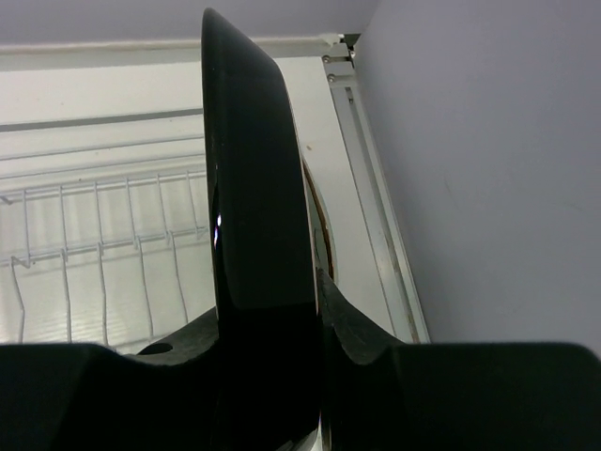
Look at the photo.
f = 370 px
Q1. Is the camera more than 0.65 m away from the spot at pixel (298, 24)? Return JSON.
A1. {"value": false}

